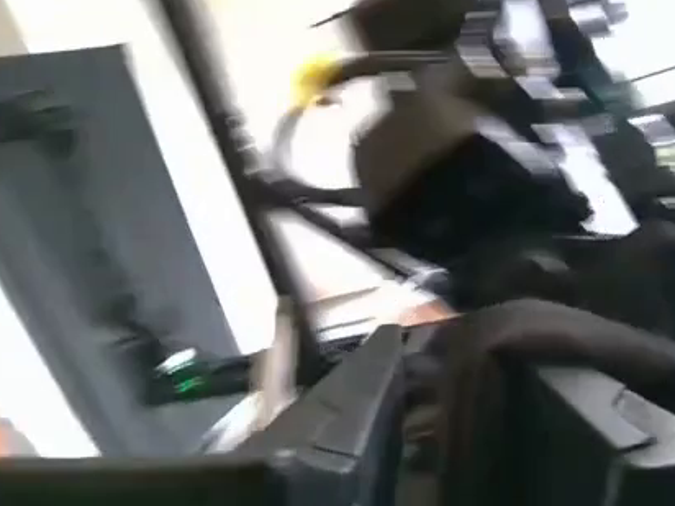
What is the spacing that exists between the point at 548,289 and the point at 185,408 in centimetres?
62.6

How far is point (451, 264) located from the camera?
0.569 ft

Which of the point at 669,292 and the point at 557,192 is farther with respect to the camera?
the point at 557,192

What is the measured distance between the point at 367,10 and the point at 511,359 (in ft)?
0.497

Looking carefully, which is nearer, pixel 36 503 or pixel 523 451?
pixel 36 503

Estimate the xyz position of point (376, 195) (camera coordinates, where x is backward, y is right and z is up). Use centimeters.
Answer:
(-15.9, 1.2, 1.7)

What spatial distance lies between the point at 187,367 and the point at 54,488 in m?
0.713

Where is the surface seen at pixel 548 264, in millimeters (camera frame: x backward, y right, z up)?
(-147, 61, -3)

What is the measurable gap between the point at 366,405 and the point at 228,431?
0.531m

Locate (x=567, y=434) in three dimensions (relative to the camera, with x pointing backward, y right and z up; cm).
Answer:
(-6.8, 3.1, -2.4)

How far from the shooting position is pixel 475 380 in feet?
0.287

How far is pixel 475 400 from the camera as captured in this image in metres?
0.087

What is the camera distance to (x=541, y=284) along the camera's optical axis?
0.144 metres

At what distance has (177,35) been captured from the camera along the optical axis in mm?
519

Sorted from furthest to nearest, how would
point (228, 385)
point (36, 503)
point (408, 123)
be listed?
point (228, 385) → point (408, 123) → point (36, 503)

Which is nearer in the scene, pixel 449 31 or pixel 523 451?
pixel 523 451

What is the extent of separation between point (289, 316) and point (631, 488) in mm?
521

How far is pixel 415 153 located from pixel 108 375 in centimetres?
67.0

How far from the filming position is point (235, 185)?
0.544 metres

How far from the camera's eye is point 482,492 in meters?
0.088

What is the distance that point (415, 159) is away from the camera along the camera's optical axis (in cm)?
15.1

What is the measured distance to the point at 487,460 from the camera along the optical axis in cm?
8.8

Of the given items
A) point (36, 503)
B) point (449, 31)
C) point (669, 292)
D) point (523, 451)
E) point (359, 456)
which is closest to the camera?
point (36, 503)
